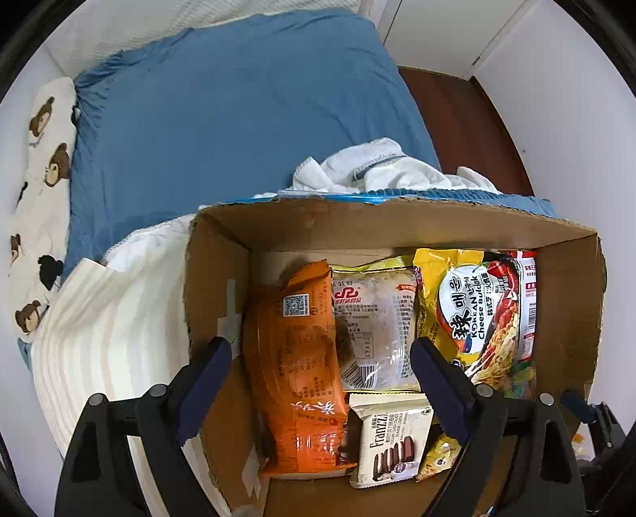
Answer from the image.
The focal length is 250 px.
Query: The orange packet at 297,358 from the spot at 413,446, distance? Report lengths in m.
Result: 0.134
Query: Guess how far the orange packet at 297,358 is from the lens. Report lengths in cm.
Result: 14.0
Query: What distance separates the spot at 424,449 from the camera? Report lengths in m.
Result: 0.160
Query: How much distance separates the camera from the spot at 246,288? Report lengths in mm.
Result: 171
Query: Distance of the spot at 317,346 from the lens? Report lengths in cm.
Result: 14.1
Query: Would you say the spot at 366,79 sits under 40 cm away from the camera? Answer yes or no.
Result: No
